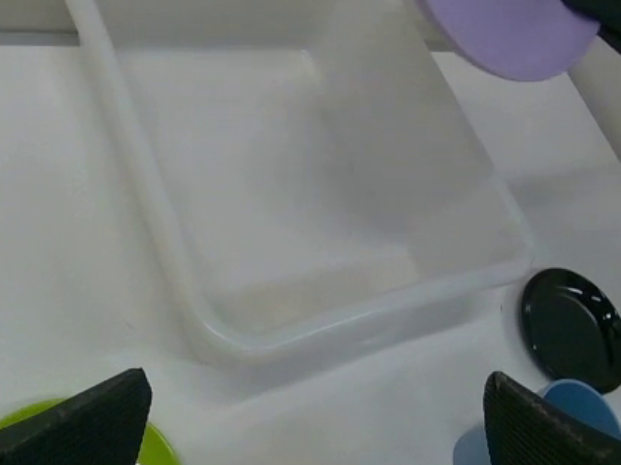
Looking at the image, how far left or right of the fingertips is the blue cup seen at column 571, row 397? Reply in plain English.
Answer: Centering the tool tip on the blue cup seen at column 571, row 397 calls for a sideways translation of 193 millimeters to the right.
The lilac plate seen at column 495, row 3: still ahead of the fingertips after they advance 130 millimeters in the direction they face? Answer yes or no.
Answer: yes
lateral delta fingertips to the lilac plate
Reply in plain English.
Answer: The side offset from the fingertips to the lilac plate works out to 102 millimeters to the right.
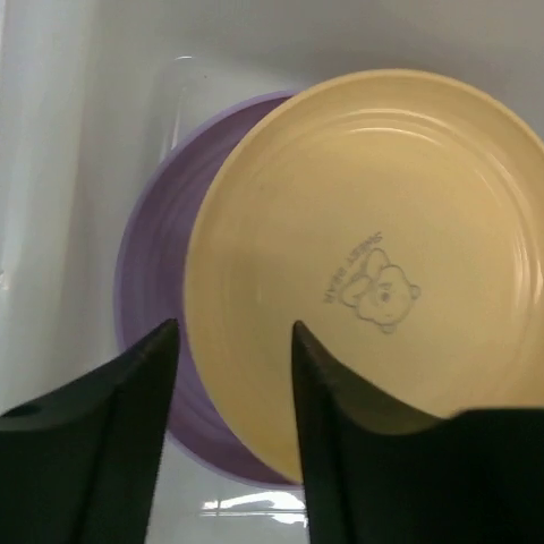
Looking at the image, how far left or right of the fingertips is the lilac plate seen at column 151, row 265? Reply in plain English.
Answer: Centering the tool tip on the lilac plate calls for a sideways translation of 39 millimeters to the left.
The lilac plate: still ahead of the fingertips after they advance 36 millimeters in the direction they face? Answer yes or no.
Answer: yes
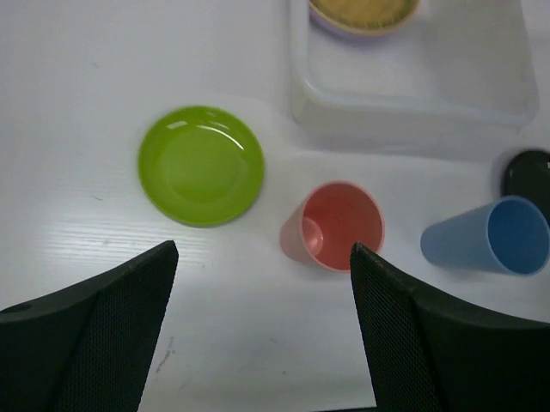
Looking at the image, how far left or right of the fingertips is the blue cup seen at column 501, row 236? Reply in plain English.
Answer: Centering the tool tip on the blue cup seen at column 501, row 236 calls for a sideways translation of 281 millimeters to the right.
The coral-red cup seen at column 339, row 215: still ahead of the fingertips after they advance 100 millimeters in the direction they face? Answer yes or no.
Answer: yes
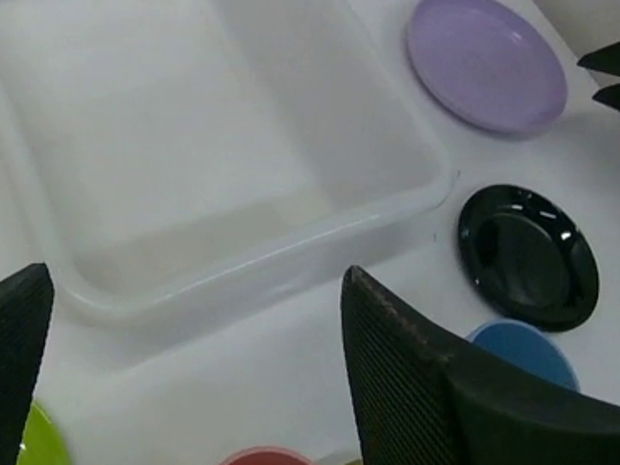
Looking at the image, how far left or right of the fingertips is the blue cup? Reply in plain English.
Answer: Centering the tool tip on the blue cup calls for a sideways translation of 208 millimeters to the right.
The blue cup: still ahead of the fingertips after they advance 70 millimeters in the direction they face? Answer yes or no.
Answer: yes
